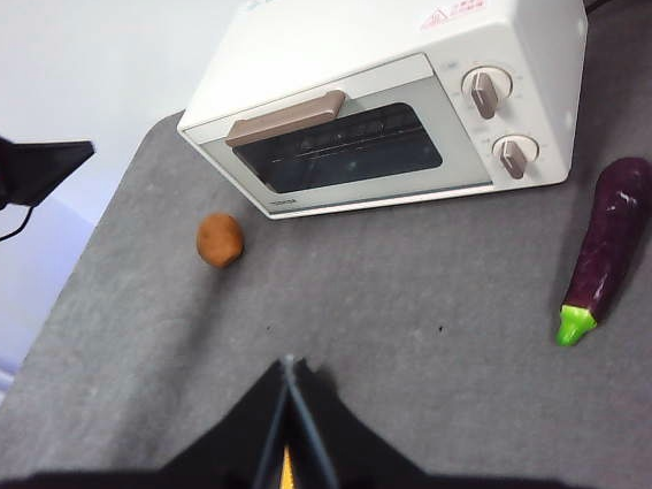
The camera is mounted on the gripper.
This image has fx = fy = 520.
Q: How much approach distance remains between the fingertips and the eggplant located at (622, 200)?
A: 28.6 centimeters
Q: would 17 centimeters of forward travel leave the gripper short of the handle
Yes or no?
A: yes
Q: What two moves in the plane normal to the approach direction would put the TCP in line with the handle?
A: right by 2.5 centimeters and up by 3.9 centimeters
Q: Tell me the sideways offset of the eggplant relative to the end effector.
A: right by 26.0 centimeters
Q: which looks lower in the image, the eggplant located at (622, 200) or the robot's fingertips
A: the robot's fingertips
